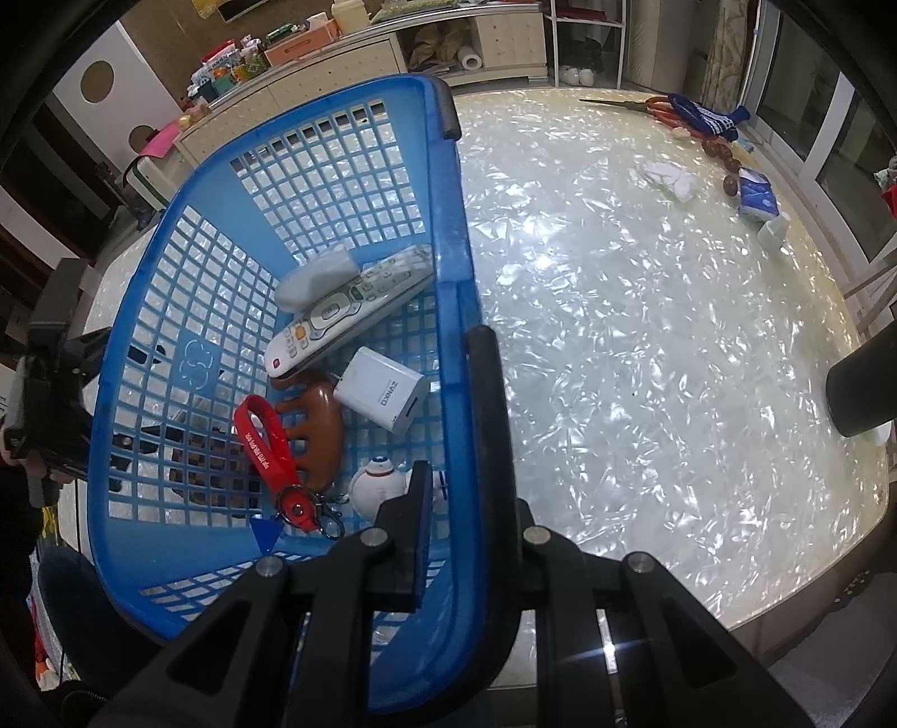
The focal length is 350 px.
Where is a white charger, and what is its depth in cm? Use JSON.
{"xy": [378, 387], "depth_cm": 18.8}
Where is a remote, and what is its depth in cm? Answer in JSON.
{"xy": [350, 309], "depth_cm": 21.0}
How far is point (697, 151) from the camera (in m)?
0.257
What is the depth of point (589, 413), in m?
0.201
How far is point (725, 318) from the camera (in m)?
0.200
